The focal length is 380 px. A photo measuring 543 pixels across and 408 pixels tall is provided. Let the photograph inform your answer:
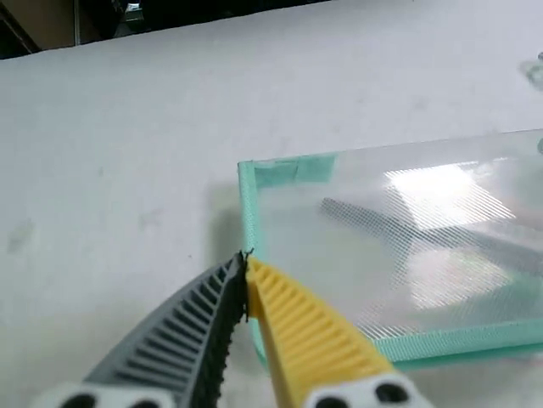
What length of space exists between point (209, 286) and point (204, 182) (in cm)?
21.0

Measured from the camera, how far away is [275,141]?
33.5cm

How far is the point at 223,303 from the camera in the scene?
0.359 feet

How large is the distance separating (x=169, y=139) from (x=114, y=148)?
5.0cm

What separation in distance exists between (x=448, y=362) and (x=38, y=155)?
1.191 feet

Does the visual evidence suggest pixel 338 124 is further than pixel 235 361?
Yes

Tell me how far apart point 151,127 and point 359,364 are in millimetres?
319

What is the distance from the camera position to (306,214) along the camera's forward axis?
277 mm

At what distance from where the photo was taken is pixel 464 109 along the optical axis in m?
0.34

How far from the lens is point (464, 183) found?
28.0cm

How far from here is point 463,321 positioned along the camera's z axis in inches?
8.82

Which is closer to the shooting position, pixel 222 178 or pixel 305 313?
pixel 305 313

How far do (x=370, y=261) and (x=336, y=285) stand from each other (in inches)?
1.12

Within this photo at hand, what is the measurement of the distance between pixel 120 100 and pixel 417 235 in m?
0.30

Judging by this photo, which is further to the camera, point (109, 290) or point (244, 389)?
point (109, 290)

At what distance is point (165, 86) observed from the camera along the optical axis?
0.39 metres

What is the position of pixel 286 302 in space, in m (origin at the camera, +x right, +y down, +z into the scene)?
(0.004, 0.028, 0.109)

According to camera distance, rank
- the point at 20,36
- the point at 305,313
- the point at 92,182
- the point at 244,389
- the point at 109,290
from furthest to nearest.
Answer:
1. the point at 20,36
2. the point at 92,182
3. the point at 109,290
4. the point at 244,389
5. the point at 305,313

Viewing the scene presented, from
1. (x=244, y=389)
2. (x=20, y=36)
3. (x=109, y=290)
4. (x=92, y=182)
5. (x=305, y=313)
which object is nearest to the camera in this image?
(x=305, y=313)

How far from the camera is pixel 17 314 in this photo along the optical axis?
0.872 feet

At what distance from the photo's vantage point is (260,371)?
0.761 feet

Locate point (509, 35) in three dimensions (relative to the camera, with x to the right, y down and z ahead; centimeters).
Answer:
(24.1, -17.2, 38.8)

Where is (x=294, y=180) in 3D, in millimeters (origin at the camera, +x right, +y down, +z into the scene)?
(16, -18, 279)
